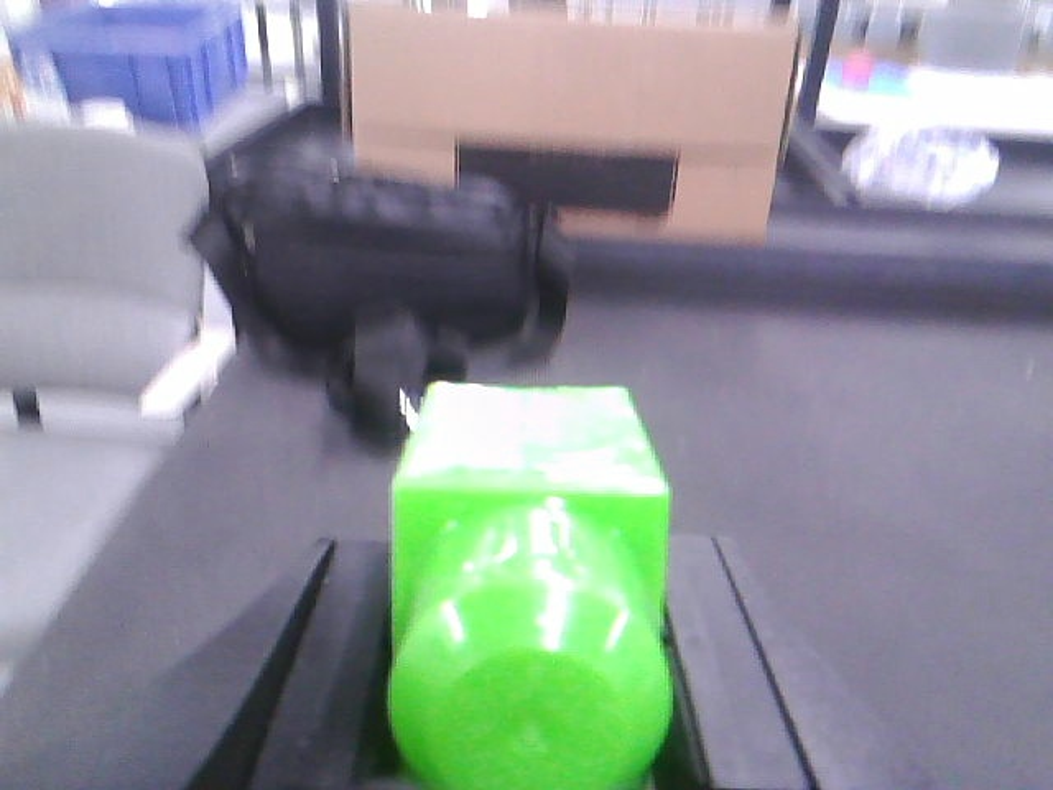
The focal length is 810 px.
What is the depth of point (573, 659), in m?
0.076
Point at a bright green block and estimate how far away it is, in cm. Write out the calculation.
Location: (532, 492)
Opposite edges: (394, 586), (663, 586)
Size in pixels = 663 - 394 = 269 px
Actual size ≈ 3.0 cm
Depth = focal length × actual size / size in pixels = 810 × 3.0 / 269 = 9.0 cm
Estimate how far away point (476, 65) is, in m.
0.822
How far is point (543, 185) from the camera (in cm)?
87.3
